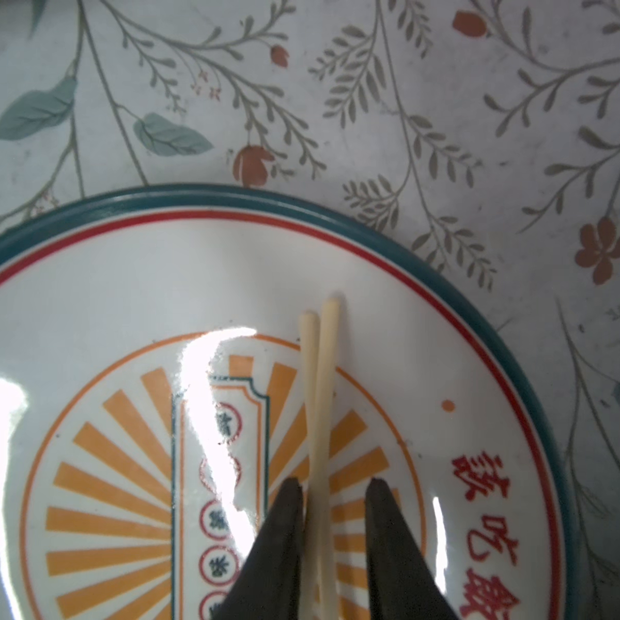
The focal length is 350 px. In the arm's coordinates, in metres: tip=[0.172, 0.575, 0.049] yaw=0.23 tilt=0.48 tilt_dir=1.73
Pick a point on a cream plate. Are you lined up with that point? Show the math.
Cream plate: pixel (74, 431)
Where the gripper would land: (334, 478)
Offset right in the picture ~ -0.078 m
Offset up in the picture ~ 0.014 m
Picture right, in the arm's axes = (cos(yaw), sin(yaw)) = (cos(0.23), sin(0.23)) = (0.974, 0.228)
Picture up, in the arm's axes = (-sin(yaw), cos(yaw)) = (-0.228, 0.974)
Move = offset right * picture right + offset up * picture up = -0.078 * (0.974, 0.228) + 0.014 * (-0.228, 0.974) = (-0.079, -0.004) m
New position = tip + move = (0.172, 0.575) + (-0.079, -0.004) = (0.093, 0.571) m
Distance to move = sqrt((-0.079)**2 + (-0.004)**2) = 0.079 m
Lined up (within 0.02 m)? 0.079 >= 0.02, so no
